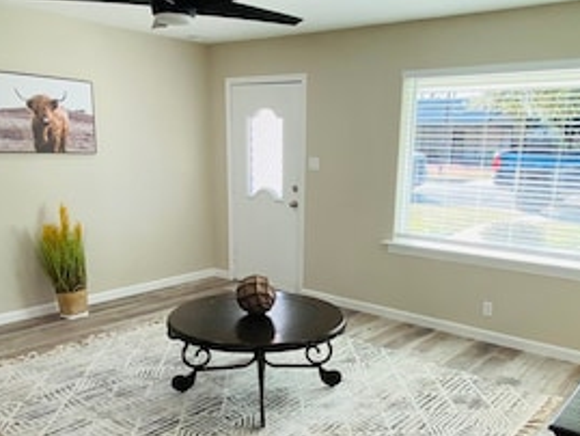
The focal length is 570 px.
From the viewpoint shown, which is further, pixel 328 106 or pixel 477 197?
pixel 328 106

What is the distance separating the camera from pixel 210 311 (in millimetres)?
3377

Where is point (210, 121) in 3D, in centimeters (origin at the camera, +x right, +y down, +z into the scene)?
(-79, -95, 609)

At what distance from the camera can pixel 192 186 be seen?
6.02 m

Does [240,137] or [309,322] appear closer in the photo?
[309,322]

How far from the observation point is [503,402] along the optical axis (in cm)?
321

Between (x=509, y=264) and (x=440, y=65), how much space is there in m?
1.54

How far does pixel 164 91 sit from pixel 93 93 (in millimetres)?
748

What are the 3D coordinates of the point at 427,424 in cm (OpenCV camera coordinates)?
(75, 112, 297)

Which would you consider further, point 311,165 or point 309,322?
point 311,165

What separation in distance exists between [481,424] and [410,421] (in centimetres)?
39

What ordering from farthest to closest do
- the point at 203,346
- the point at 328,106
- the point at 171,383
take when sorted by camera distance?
the point at 328,106, the point at 171,383, the point at 203,346

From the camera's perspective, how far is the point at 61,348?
4.11 m

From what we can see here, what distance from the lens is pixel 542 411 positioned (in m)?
3.11

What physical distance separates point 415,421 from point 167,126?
12.6ft

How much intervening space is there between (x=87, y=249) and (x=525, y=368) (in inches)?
147

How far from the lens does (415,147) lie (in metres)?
4.59

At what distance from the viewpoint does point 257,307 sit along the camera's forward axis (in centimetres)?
320

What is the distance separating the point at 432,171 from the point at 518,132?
73 centimetres

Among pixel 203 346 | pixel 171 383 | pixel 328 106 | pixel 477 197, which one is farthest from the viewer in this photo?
pixel 328 106

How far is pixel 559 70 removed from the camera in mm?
3762

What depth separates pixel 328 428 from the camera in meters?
2.93

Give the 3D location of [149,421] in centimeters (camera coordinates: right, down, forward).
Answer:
(-74, 110, 302)
